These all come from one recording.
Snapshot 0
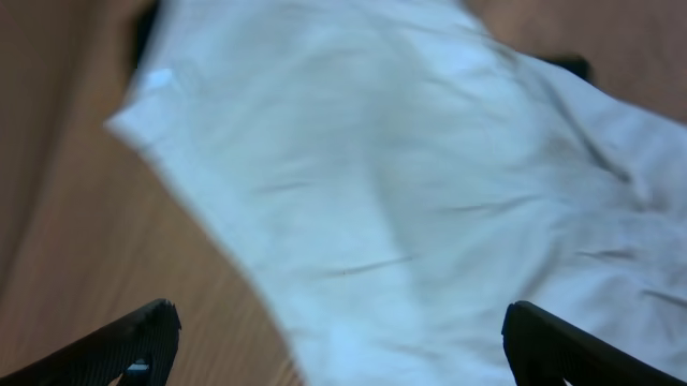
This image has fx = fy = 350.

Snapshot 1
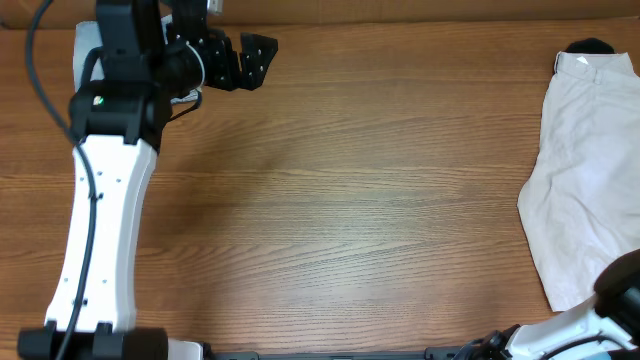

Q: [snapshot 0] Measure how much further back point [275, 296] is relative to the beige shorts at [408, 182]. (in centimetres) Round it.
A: 10
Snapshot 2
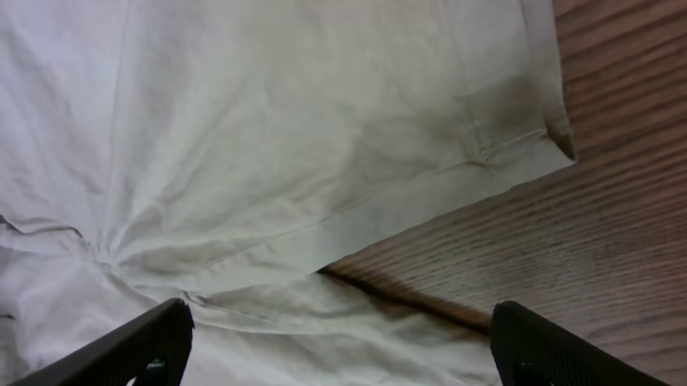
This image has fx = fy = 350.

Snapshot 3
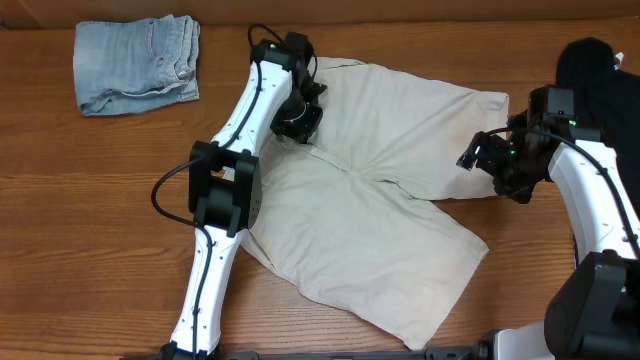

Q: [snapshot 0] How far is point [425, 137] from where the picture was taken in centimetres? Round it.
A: 23
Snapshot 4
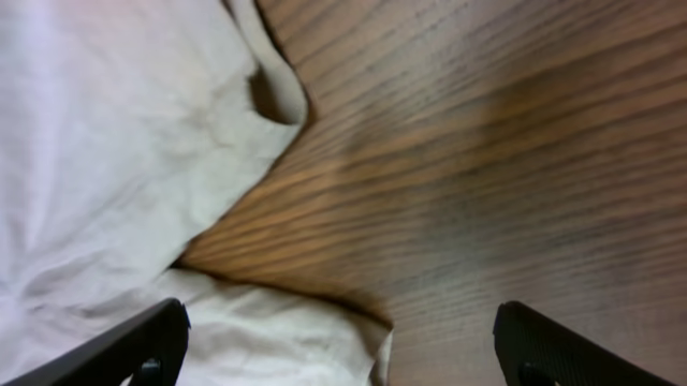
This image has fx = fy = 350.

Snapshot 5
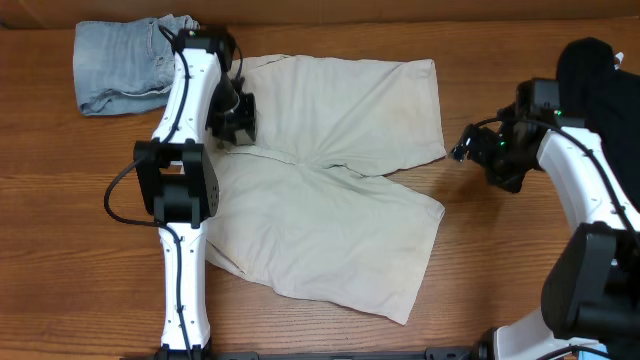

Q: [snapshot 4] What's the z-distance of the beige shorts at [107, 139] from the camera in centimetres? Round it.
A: 22
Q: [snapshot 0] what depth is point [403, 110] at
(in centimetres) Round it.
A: 23
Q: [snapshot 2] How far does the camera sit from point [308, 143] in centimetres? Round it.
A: 19
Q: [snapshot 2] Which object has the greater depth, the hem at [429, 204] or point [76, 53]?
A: point [76, 53]
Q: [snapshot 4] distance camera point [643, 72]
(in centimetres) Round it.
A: 12
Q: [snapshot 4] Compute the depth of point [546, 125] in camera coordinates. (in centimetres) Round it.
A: 14
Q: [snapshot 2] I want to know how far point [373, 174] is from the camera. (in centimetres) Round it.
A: 19
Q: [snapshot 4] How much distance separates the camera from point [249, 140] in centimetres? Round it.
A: 19
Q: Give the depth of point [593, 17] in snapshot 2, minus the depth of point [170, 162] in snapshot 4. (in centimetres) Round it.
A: -7
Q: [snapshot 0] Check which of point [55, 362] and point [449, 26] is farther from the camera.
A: point [449, 26]
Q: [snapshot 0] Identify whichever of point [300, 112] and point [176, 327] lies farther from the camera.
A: point [300, 112]
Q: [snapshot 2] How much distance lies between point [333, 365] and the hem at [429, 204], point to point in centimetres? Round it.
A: 14
